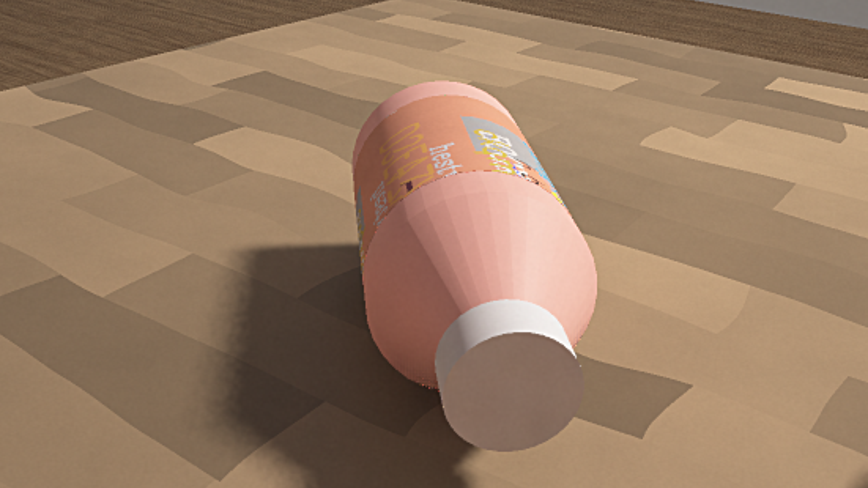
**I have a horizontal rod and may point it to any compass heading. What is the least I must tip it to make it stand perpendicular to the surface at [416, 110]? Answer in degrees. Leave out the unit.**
67

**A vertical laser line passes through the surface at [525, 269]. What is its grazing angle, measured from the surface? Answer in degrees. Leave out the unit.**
54

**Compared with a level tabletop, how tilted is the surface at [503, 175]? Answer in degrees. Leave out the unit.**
10

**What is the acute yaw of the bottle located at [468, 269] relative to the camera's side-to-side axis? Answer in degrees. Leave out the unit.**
83

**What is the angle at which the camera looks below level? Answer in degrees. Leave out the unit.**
27

